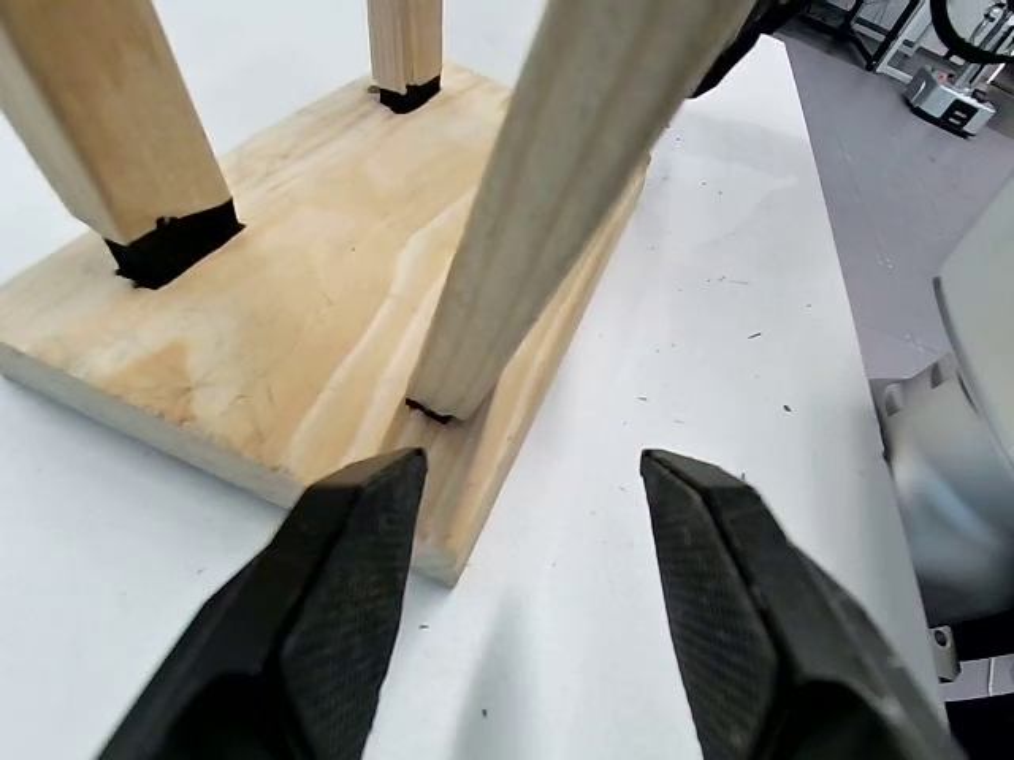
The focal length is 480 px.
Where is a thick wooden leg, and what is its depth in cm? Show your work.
Pixel: (92, 94)
Endpoints: (35, 161), (189, 97)
Size in the image = √((189 - 35)² + (161 - 97)²) = 167 px
True size ≈ 4.1 cm
Depth = focal length × true size / size in the image = 480 × 4.1 / 167 = 11.8 cm
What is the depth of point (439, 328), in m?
0.101
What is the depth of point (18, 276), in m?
0.128
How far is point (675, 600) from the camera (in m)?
0.081
